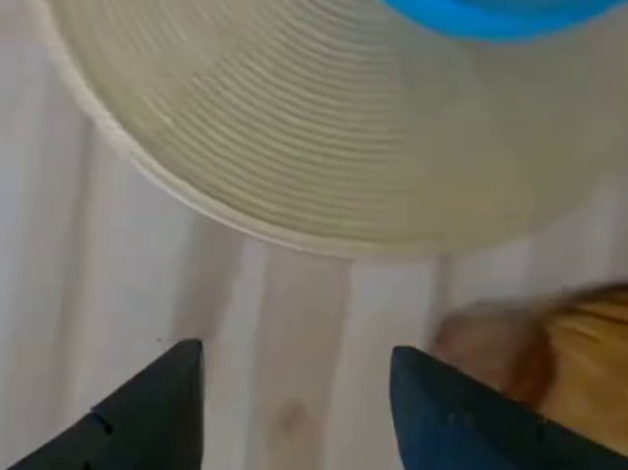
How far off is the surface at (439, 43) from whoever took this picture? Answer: Roughly 31.3 cm from the viewpoint.
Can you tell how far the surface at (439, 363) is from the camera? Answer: About 9.7 cm.
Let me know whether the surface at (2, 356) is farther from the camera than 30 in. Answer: no
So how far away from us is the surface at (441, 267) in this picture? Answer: The camera is 30.9 cm from the surface at (441, 267).
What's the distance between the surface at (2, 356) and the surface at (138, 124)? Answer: Somewhere around 13.7 cm.
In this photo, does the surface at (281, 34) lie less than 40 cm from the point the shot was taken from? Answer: yes
